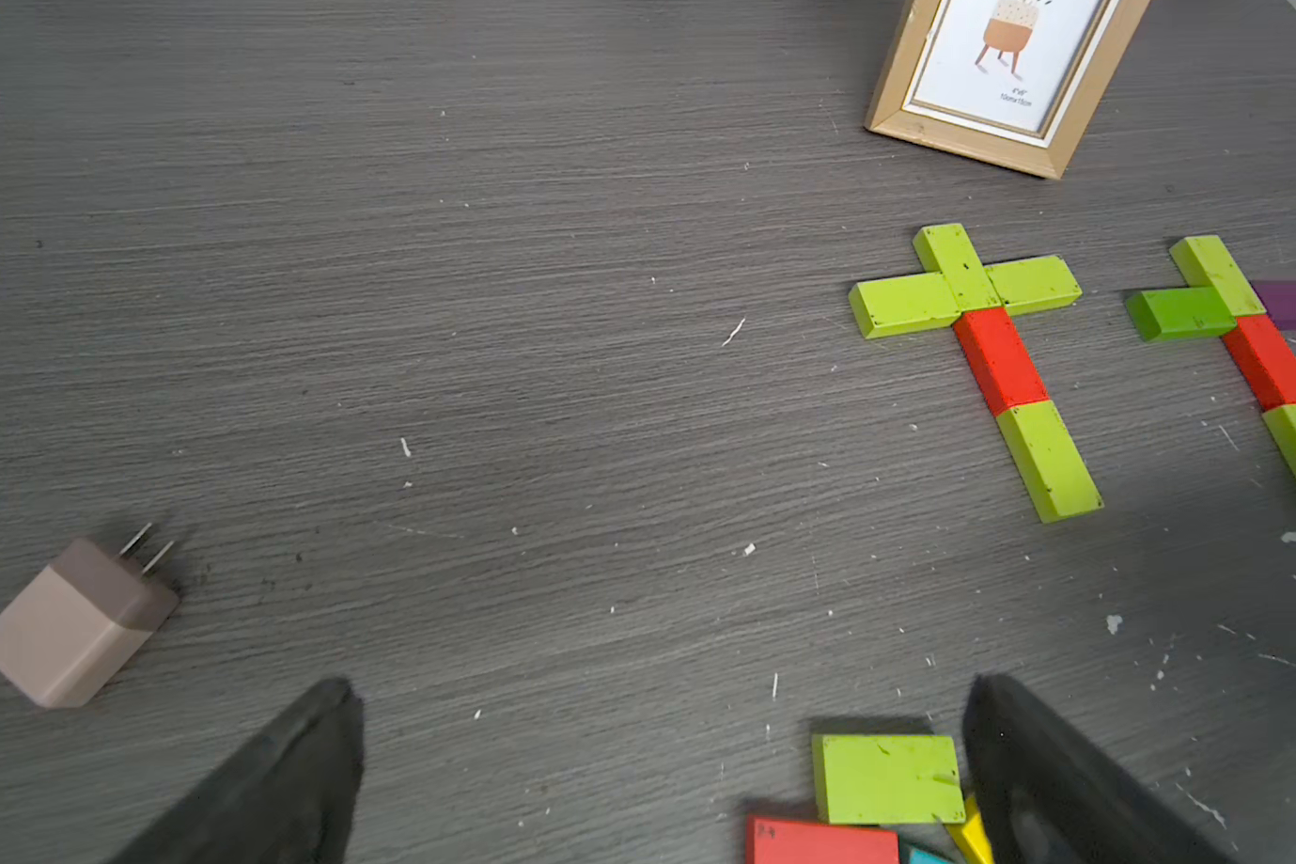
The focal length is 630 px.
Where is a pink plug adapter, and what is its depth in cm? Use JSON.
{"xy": [87, 611], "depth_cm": 24.3}
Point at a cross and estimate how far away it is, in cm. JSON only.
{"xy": [965, 294], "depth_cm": 38.0}
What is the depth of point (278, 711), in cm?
25.9
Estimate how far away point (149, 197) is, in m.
0.361
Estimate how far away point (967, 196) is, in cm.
44.1
